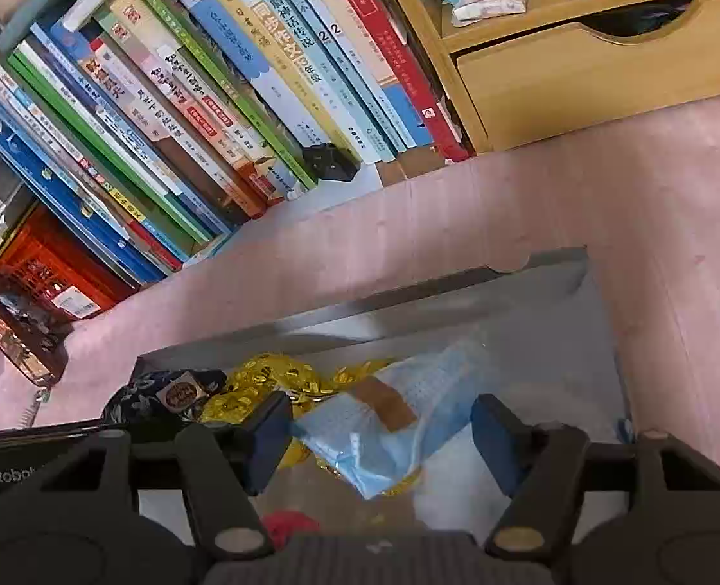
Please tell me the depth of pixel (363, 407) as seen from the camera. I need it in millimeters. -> 132mm
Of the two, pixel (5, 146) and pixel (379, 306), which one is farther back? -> Pixel (5, 146)
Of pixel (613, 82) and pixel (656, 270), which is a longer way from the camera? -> Pixel (613, 82)
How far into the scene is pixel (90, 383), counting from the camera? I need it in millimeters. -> 398mm
